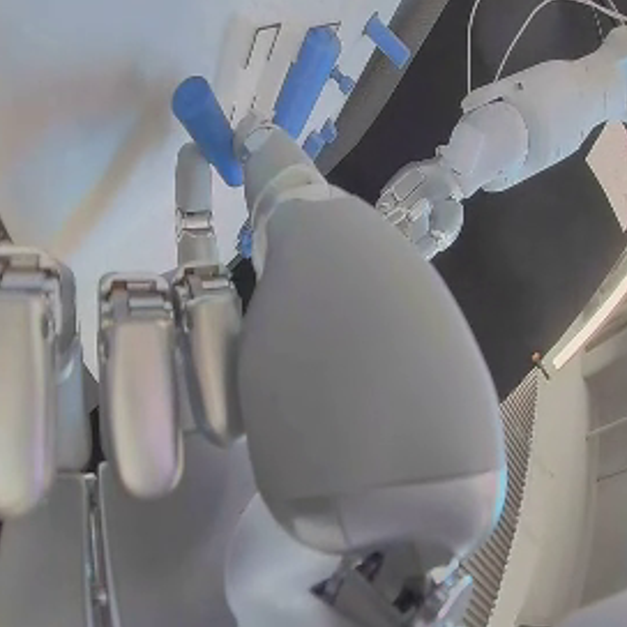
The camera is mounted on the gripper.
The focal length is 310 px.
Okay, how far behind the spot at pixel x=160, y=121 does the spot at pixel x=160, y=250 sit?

Around 0.092 metres

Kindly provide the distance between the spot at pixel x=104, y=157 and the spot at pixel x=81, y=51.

Around 0.044 metres

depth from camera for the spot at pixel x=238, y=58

Around 0.117 metres

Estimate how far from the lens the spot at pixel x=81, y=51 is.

Around 0.061 metres

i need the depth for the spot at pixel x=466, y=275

Around 1.083 metres

